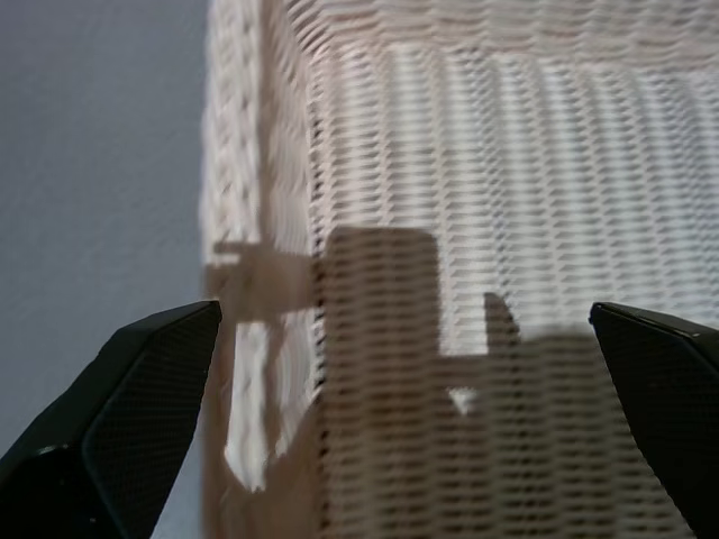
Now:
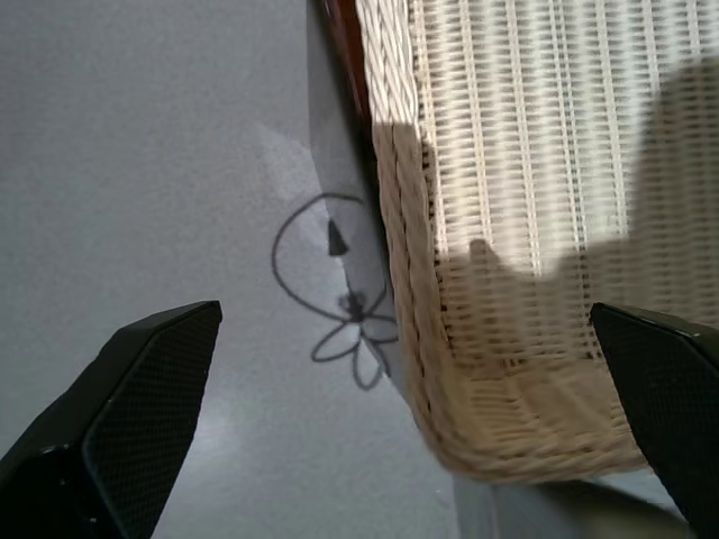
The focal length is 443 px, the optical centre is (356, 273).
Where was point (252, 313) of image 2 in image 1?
hidden
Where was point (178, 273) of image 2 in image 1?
hidden
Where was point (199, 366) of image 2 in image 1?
on the gripper
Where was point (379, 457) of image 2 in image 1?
out of view
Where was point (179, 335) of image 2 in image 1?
on the gripper
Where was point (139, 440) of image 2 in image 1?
on the gripper
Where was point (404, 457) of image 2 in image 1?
out of view
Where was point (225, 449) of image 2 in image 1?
out of view
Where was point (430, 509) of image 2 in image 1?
out of view
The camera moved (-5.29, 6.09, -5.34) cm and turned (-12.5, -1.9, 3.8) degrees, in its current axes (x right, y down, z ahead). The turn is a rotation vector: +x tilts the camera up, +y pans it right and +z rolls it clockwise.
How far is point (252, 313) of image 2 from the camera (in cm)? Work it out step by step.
In image 1: hidden, so can't triangulate
Depth ≈ 61.0 cm
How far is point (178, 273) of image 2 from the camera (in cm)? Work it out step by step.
In image 1: hidden, so can't triangulate
Depth ≈ 61.5 cm
